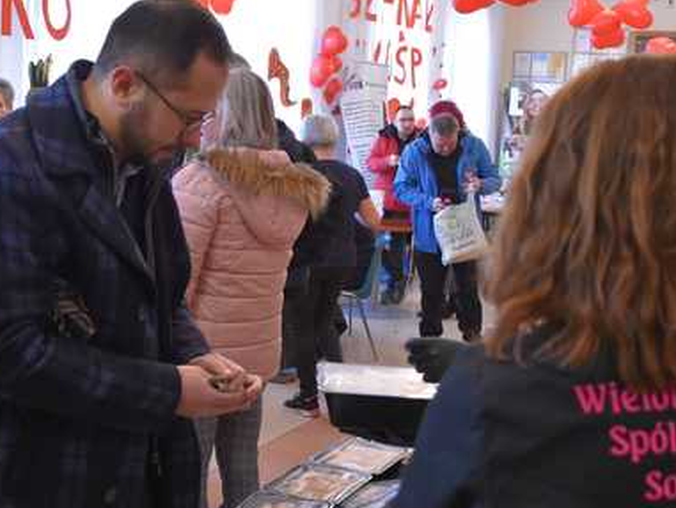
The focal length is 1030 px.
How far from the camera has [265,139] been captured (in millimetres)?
2608

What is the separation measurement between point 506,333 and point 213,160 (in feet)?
5.59

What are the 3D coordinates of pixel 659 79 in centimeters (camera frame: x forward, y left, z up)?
(93, -29, 16)

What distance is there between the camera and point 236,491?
2.68 m

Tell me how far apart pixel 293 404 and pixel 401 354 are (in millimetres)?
1452

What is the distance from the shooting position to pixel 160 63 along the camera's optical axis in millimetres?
1465

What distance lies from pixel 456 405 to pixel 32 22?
5.04 meters

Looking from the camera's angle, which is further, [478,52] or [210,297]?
[478,52]

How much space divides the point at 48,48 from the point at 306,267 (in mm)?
2213

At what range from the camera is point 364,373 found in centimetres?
212

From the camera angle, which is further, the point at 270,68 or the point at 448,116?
the point at 270,68

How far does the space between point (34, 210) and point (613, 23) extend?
806cm

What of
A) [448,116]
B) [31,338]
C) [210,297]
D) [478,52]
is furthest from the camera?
[478,52]

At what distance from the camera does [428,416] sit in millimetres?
945

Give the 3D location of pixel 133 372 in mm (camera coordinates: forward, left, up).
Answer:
(1412, 281, -163)

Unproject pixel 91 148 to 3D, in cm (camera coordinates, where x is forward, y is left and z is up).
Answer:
(145, 35, 15)

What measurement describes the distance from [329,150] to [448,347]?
3.75 metres

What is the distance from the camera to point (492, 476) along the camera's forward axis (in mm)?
876

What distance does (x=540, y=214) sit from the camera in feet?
3.08

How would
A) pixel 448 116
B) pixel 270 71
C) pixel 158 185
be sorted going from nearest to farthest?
pixel 158 185 → pixel 448 116 → pixel 270 71

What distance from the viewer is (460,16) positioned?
11872 mm

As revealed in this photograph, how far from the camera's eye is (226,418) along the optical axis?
8.81 feet

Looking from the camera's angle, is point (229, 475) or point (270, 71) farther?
point (270, 71)
